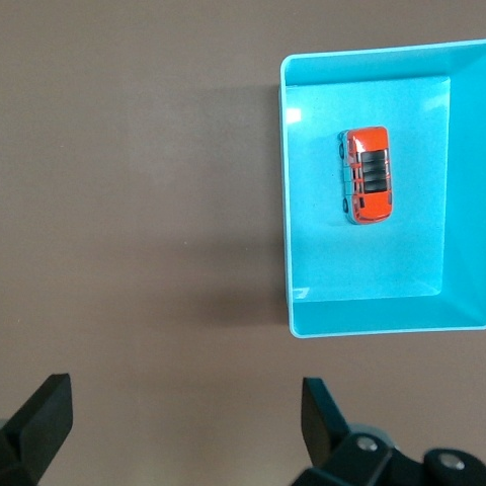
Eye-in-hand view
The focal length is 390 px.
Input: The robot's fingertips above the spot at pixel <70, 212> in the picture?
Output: No.
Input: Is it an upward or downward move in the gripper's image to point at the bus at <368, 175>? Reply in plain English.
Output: The gripper should go up.
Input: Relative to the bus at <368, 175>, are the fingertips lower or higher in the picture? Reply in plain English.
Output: The fingertips are lower in the picture.
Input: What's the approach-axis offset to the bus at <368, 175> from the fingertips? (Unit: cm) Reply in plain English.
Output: Approx. 32.4 centimeters.
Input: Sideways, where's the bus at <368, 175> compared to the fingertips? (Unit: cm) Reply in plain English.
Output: Estimate: 19.9 centimeters to the right.
